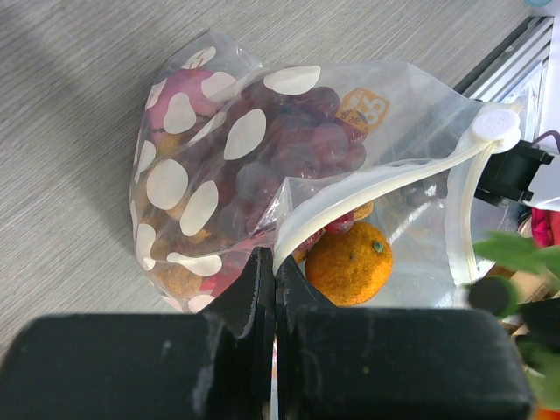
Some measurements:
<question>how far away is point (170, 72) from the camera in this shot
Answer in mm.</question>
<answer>260 mm or so.</answer>
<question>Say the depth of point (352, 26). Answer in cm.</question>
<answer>About 35.1 cm from the camera.</answer>
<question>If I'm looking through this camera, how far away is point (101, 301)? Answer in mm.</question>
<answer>About 315 mm from the camera.</answer>
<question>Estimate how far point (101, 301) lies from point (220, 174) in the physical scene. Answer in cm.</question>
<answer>Close to 22.1 cm.</answer>
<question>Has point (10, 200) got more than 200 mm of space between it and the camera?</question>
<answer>yes</answer>
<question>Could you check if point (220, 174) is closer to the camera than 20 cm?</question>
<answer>yes</answer>
